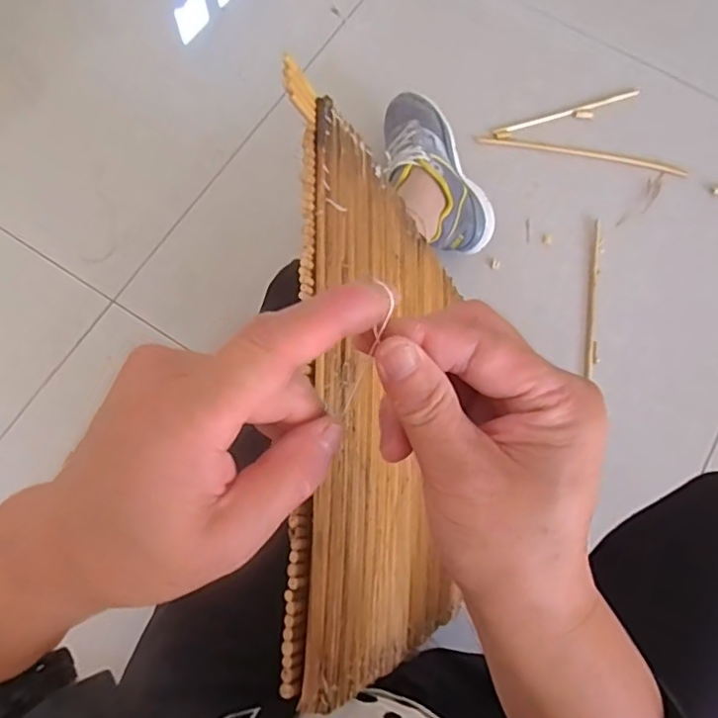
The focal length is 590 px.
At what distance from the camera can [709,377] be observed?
32.92 inches

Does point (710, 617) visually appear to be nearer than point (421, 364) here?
No

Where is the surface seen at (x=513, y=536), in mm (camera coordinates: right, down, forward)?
(51, 58, 193)

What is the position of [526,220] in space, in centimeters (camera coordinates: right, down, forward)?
(25.4, -21.1, 89.1)

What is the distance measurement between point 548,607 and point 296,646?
18.0cm

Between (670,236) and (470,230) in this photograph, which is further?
(670,236)

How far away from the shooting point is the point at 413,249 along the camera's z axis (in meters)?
0.590

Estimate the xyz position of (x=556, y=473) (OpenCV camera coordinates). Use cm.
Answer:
(6.4, 3.7, 19.2)

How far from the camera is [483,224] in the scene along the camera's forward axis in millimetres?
808

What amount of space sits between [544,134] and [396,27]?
1.028 feet

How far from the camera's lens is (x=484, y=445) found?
197 millimetres

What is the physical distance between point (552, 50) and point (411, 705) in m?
1.000

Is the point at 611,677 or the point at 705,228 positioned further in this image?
the point at 705,228

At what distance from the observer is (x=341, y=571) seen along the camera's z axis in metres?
0.371

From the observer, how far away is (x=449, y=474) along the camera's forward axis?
0.194 meters

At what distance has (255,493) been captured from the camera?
0.647 feet

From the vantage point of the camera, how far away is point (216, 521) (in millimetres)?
190

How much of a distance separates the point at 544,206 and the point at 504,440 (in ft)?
2.556

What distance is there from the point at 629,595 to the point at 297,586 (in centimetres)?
30.4

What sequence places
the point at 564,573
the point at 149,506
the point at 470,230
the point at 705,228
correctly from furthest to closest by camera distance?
the point at 705,228, the point at 470,230, the point at 564,573, the point at 149,506

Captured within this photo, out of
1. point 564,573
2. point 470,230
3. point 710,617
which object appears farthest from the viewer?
point 470,230

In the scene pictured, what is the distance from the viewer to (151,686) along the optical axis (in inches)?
17.61

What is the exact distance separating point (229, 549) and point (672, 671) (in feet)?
1.307
